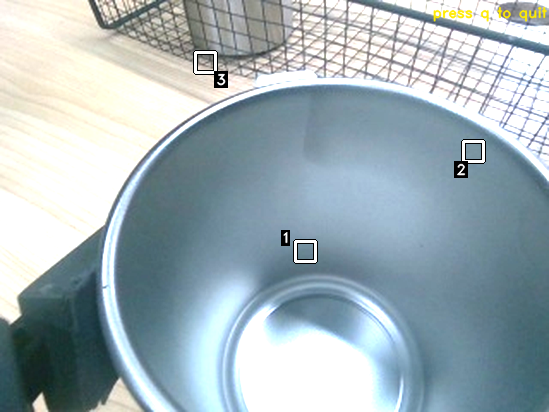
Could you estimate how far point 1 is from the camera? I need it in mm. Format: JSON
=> {"estimate_mm": 117}
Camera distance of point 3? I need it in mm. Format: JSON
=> {"estimate_mm": 295}
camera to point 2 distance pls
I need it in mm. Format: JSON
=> {"estimate_mm": 81}
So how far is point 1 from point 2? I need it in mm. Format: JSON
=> {"estimate_mm": 57}
